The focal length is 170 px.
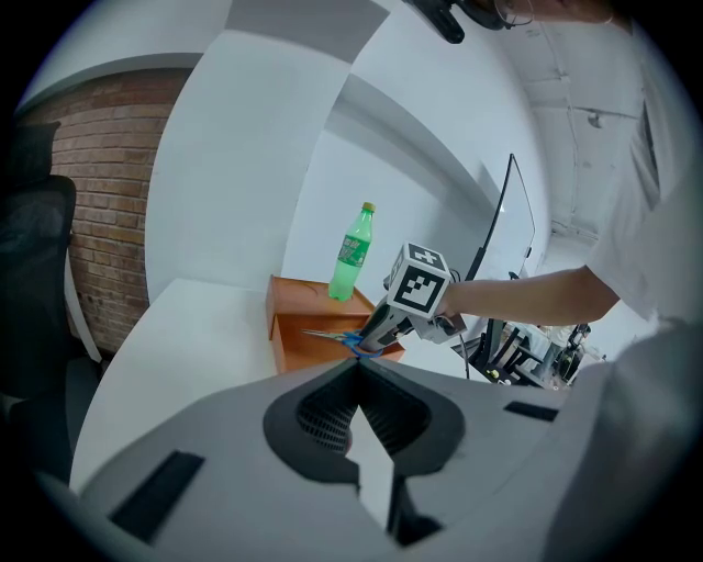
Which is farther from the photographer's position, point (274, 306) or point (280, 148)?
point (280, 148)

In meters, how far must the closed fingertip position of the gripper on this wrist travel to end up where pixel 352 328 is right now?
0.306

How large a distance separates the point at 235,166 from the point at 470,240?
1.390 meters

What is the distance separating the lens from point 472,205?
0.935 m

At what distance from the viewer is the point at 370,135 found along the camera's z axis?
20.90 inches

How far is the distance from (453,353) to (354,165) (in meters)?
0.755

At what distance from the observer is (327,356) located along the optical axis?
299 millimetres

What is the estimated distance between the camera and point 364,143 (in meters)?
0.537

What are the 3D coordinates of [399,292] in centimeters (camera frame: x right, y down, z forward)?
(5.6, 1.6, 20.0)

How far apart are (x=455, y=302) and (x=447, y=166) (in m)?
0.807

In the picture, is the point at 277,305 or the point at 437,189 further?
the point at 437,189

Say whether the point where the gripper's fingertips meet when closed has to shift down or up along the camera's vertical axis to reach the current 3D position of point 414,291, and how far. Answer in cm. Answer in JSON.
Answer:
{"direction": "up", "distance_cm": 3.9}

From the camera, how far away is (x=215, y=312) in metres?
0.288

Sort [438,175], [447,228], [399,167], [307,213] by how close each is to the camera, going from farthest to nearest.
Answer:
[447,228]
[438,175]
[399,167]
[307,213]

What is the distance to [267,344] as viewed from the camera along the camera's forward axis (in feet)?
0.920

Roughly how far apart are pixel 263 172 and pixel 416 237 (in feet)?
2.490

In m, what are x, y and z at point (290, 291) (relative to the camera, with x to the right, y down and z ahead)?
(-0.140, 0.026, 0.353)

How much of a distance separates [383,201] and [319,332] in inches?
23.77

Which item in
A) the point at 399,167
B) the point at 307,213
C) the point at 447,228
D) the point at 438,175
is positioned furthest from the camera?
the point at 447,228

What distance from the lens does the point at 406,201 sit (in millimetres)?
726

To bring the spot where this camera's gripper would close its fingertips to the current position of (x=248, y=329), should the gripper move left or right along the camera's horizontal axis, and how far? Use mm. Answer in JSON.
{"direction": "left", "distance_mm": 217}

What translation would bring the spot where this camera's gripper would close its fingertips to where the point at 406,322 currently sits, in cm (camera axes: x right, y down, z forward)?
(7.0, 0.9, 12.3)

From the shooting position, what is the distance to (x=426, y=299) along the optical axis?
196 mm

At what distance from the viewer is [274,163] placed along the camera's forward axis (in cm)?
32.8

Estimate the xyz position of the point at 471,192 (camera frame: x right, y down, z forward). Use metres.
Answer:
(0.712, -0.528, 0.806)

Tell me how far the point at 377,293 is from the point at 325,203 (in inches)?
20.77
